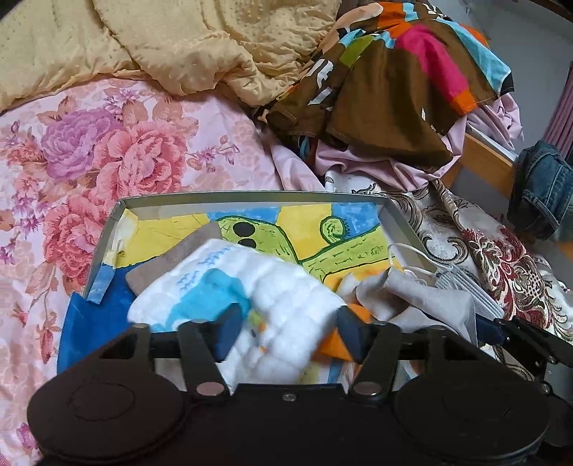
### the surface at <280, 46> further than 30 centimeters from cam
yes

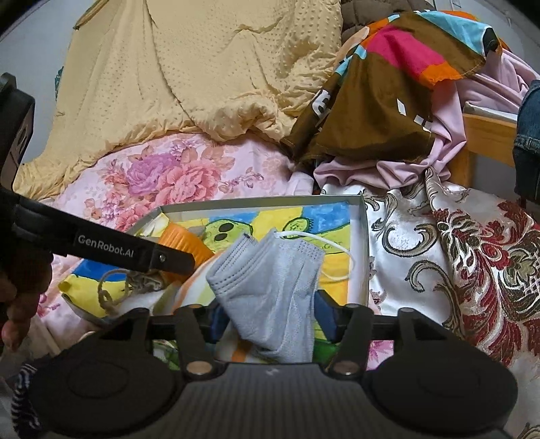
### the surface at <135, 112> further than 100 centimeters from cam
no

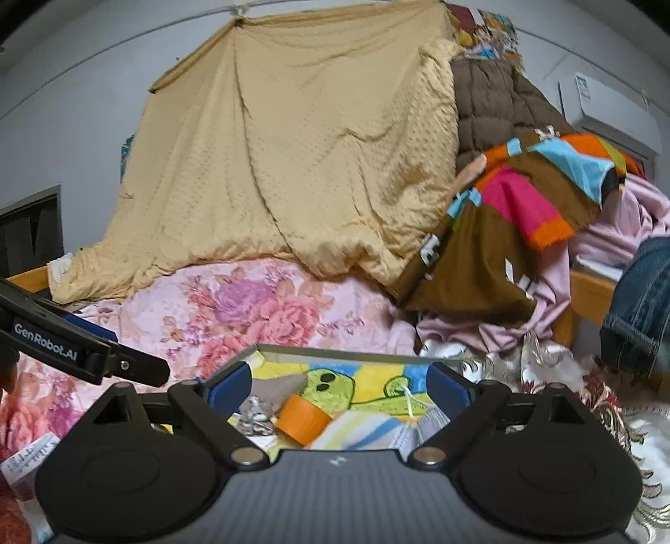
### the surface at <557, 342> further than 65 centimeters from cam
no

